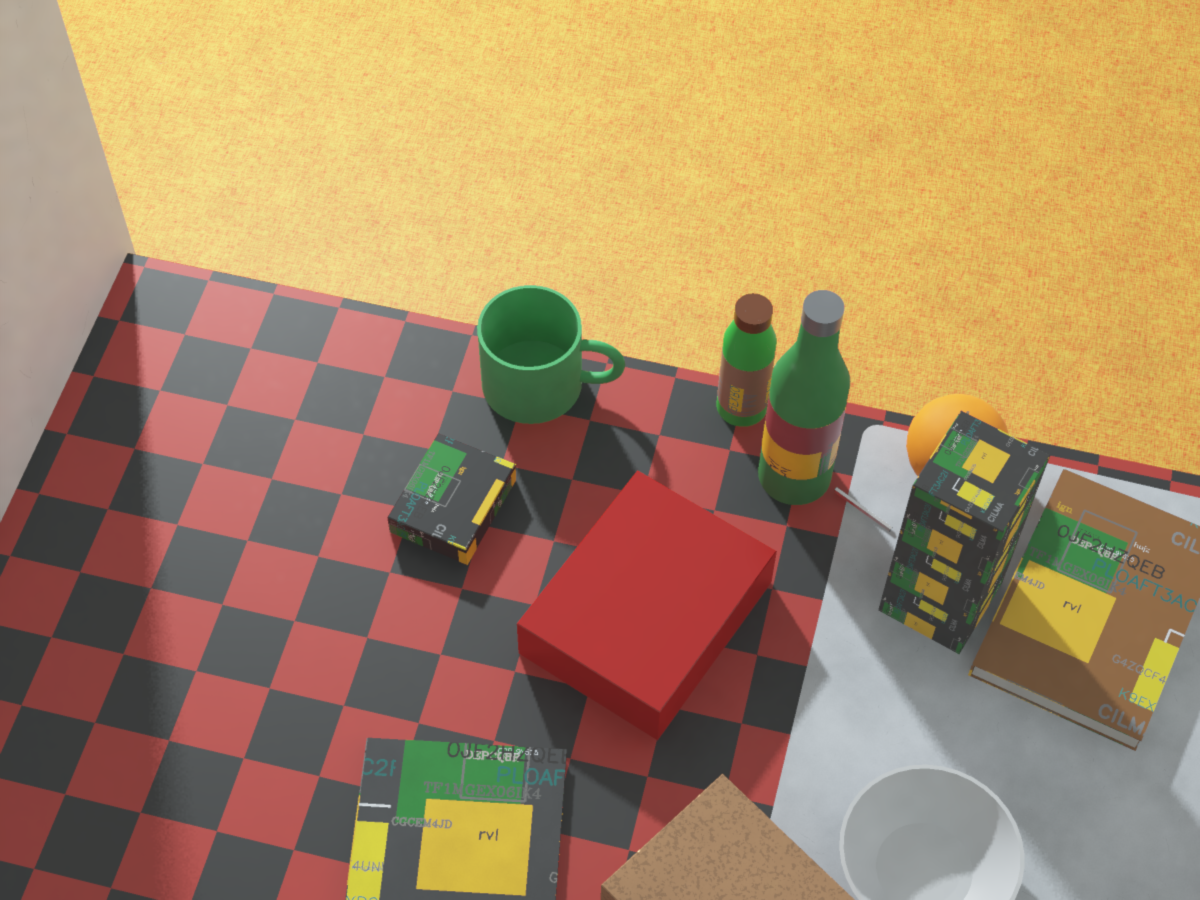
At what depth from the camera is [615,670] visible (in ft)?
4.832

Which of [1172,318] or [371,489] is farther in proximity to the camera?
[1172,318]

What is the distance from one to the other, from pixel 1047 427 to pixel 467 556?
3.686 ft

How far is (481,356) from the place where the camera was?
1.612 m

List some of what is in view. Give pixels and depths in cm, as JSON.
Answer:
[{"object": "book", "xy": [1095, 610], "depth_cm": 153.8}]

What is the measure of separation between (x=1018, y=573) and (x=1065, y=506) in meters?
0.076

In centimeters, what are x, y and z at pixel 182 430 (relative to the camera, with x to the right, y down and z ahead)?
(-34.6, -1.6, 164.3)

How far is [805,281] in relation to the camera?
258.7 centimetres

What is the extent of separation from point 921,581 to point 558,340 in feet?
1.264

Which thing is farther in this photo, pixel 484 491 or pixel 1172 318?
pixel 1172 318

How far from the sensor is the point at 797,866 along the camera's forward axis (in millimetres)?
1365

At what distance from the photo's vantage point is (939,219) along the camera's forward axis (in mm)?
2643

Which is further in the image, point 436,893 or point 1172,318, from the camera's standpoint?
point 1172,318

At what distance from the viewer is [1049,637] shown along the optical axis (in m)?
1.525

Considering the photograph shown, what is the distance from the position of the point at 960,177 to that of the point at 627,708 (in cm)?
140.1

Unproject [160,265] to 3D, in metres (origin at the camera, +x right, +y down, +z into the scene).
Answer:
(-0.384, -0.161, 1.734)

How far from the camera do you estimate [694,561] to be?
152.2 cm

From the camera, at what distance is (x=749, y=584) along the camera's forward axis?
151.2cm
